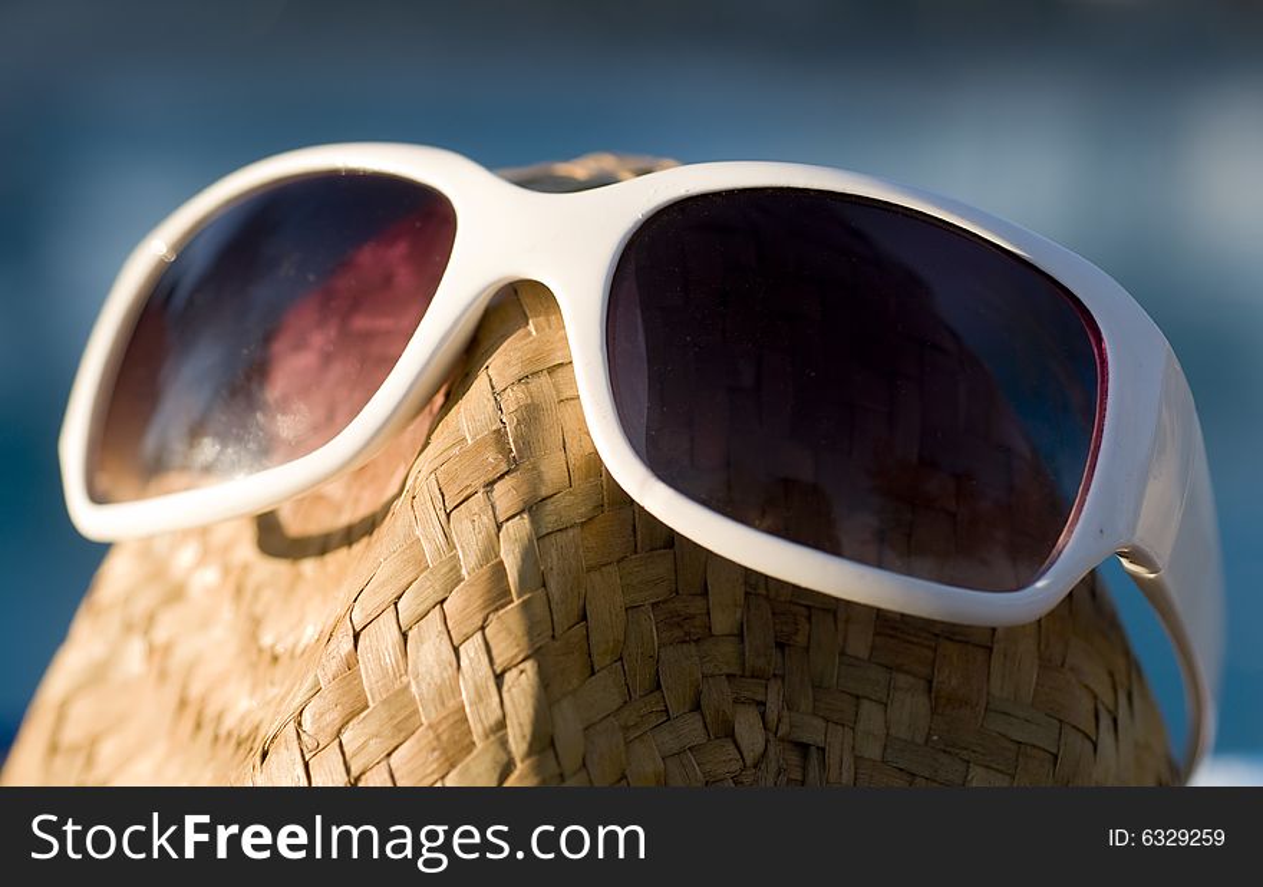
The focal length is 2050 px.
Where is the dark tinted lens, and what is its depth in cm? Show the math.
Pixel: (857, 379)
Edge pixels: (616, 280), (1085, 474)
Span in the image = sqrt((1085 - 616)**2 + (474 - 280)**2) = 508 px
Real span ~ 6.0 cm
Distance = focal length * real span / span in the image = 2050 * 6.0 / 508 = 24.2 cm
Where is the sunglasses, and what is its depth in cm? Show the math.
Pixel: (681, 368)
Edge pixels: (112, 299), (1197, 445)
Span in the image = sqrt((1197 - 112)**2 + (445 - 299)**2) = 1095 px
Real span ~ 13.5 cm
Distance = focal length * real span / span in the image = 2050 * 13.5 / 1095 = 25.3 cm
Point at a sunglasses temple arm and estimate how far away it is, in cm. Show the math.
Pixel: (1183, 559)
Edge pixels: (1171, 360), (1189, 777)
Span in the image = sqrt((1189 - 1171)**2 + (777 - 360)**2) = 417 px
Real span ~ 5.4 cm
Distance = focal length * real span / span in the image = 2050 * 5.4 / 417 = 26.5 cm
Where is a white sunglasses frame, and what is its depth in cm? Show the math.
Pixel: (584, 264)
Edge pixels: (119, 273), (1213, 505)
Span in the image = sqrt((1213 - 119)**2 + (505 - 273)**2) = 1118 px
Real span ~ 14.0 cm
Distance = focal length * real span / span in the image = 2050 * 14.0 / 1118 = 25.7 cm
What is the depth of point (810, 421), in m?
0.241
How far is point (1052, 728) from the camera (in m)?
0.256
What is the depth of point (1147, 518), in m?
0.253
